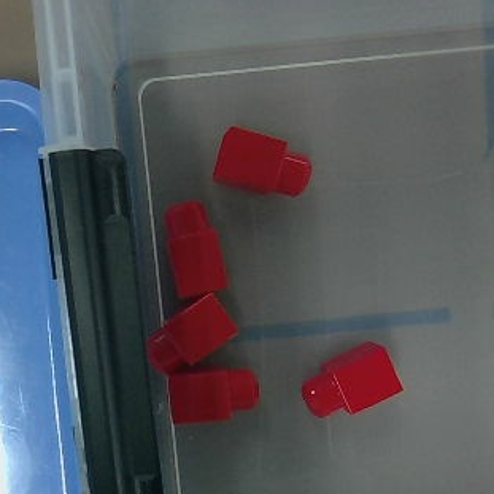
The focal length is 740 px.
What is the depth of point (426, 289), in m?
0.494
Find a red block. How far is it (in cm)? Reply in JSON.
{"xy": [356, 378], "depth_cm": 46.5}
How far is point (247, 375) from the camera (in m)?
0.468
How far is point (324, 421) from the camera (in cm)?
50.1
